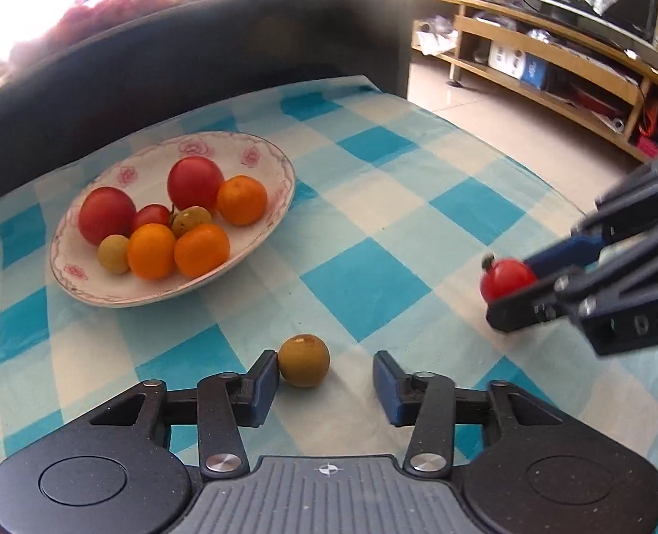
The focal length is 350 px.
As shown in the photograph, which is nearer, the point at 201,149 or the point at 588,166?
the point at 201,149

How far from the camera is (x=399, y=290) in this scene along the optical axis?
0.647 feet

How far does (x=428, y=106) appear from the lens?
1.070 meters

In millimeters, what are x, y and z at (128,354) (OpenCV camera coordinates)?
(-115, 49, 170)

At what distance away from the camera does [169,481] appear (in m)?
0.050

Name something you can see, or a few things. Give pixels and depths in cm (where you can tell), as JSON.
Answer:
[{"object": "dark raised board", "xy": [190, 73], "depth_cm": 28.4}, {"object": "white flowered plate", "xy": [264, 226]}, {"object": "small brown fruit", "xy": [305, 359], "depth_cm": 14.1}, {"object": "small red tomato", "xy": [506, 278], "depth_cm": 14.9}]

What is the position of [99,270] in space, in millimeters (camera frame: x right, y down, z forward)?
(-156, 1, 199)

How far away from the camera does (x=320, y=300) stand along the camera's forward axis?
0.196m

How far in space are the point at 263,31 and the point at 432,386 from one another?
0.362 meters

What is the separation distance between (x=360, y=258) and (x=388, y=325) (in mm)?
50

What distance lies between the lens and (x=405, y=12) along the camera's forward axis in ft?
1.209

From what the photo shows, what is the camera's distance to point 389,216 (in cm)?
24.0

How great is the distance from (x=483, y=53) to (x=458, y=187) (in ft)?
4.047

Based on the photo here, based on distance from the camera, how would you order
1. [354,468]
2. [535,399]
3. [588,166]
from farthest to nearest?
[588,166] > [535,399] > [354,468]

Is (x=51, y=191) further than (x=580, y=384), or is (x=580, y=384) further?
(x=51, y=191)

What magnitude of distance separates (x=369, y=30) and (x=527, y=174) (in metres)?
0.273

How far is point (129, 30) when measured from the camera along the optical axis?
207 millimetres

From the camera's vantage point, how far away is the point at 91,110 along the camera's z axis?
0.242 metres
